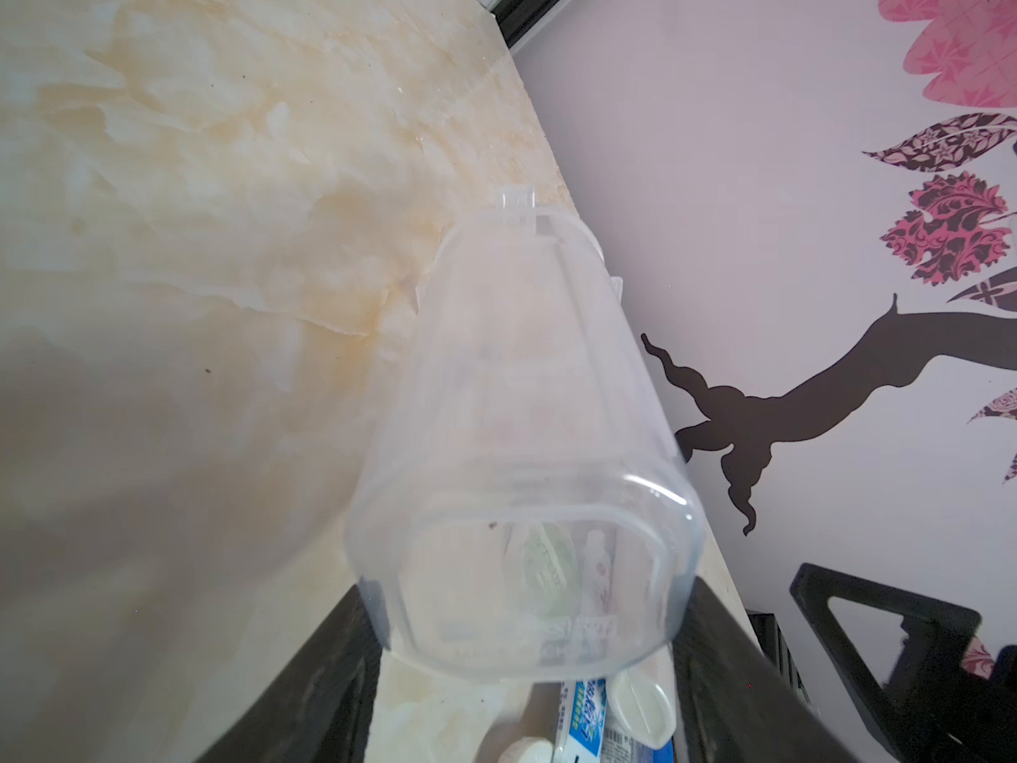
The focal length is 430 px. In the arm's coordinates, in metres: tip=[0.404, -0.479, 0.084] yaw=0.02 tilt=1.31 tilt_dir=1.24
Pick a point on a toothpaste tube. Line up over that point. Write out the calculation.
Toothpaste tube: pixel (583, 720)
Where the gripper would land: (518, 607)
Offset right in the image ≈ 0.110 m
Offset up in the image ≈ -0.018 m
Image right, in the arm's axes = (cos(yaw), sin(yaw)) = (cos(0.02), sin(0.02)) = (1.000, 0.020)
Image up, in the arm's axes = (-sin(yaw), cos(yaw)) = (-0.020, 1.000)
Move = offset right × image right + offset up × image up = 0.110 × (1.000, 0.020) + (-0.018) × (-0.020, 1.000) = (0.110, -0.016) m
Target = tip + move = (0.404, -0.479) + (0.110, -0.016) = (0.514, -0.495) m
Distance to move = √(0.110² + (-0.016)²) = 0.111 m
Lined up before the move (within 0.02 m)? 0.111 ≥ 0.02, so no
